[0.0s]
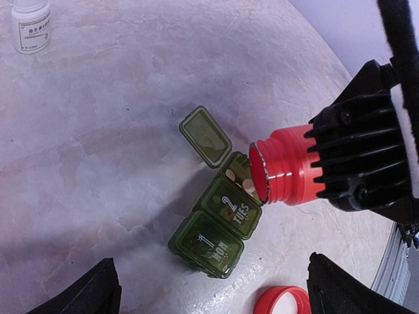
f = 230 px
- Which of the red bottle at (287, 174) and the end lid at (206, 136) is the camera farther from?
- The end lid
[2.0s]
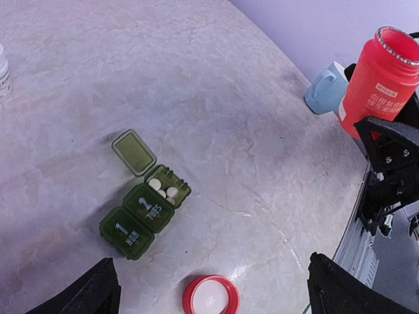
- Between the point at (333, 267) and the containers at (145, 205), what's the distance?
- Approx. 15.0cm
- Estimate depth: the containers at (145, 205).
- Approx. 18.5cm
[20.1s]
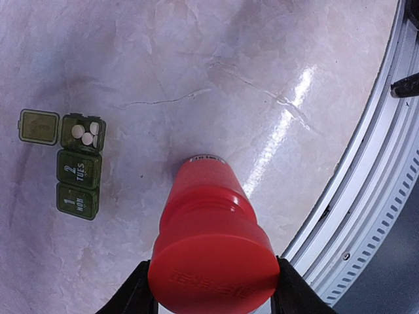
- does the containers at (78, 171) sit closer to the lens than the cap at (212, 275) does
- No
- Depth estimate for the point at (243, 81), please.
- Approx. 18.6cm
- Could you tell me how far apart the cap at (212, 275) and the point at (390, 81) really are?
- Approx. 25.9cm
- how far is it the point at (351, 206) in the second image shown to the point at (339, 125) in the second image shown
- Approx. 24.0cm
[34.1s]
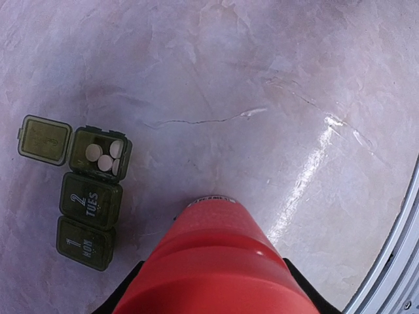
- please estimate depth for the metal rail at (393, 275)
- Approx. 14.1cm
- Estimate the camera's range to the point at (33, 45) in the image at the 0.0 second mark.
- Approx. 13.4cm
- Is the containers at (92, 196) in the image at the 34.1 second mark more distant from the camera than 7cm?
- Yes
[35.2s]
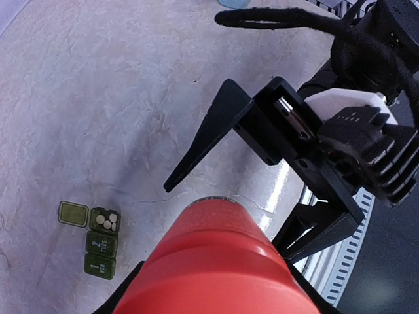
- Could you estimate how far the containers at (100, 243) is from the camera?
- Approx. 24.8cm
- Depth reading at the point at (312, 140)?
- Approx. 13.8cm
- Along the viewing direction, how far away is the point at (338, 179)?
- Approx. 13.4cm
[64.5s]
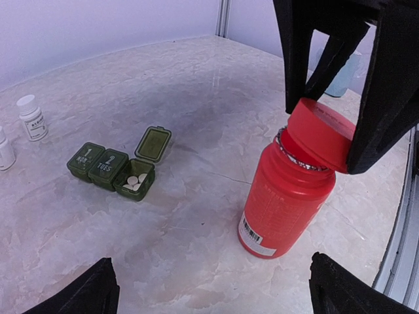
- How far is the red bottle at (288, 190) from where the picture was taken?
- Approx. 12.4cm
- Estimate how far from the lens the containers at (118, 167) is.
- Approx. 20.9cm
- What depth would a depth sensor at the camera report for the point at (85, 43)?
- Approx. 51.1cm
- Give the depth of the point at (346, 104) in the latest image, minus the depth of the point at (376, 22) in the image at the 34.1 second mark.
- 28.5cm
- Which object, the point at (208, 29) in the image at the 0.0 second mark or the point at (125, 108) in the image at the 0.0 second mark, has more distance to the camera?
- The point at (208, 29) in the image at the 0.0 second mark
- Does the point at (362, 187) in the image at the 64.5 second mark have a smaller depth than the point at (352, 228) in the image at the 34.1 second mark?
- No
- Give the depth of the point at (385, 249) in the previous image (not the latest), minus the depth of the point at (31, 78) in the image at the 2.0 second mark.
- 8.1cm
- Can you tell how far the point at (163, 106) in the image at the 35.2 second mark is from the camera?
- Approx. 31.3cm
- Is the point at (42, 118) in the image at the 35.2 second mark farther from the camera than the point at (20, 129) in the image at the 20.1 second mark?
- Yes
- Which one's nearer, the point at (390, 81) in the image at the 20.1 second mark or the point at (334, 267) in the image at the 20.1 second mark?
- The point at (390, 81) in the image at the 20.1 second mark
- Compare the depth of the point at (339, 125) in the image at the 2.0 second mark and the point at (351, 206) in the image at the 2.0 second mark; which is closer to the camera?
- The point at (351, 206) in the image at the 2.0 second mark
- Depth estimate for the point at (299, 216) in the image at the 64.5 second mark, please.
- Approx. 13.5cm
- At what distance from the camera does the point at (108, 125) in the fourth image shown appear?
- Approx. 15.1cm
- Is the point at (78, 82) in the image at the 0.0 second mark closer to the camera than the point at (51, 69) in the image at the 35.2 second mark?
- Yes
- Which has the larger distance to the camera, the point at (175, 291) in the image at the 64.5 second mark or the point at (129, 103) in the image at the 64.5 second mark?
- The point at (129, 103) in the image at the 64.5 second mark
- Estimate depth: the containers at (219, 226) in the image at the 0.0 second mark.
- Approx. 13.7cm
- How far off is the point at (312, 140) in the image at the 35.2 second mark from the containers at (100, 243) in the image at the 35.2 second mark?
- Approx. 25.5cm
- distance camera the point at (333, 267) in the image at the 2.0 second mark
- Approx. 7.5cm
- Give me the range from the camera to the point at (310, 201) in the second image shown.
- Approx. 32.9cm
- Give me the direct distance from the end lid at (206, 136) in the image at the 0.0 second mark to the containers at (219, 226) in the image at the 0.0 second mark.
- Approx. 6.4cm
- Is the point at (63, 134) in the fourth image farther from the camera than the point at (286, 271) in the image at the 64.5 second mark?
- No
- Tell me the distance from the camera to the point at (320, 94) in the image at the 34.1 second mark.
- Approx. 14.9cm
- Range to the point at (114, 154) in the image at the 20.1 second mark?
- Approx. 19.3cm
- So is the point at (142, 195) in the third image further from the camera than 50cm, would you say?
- No
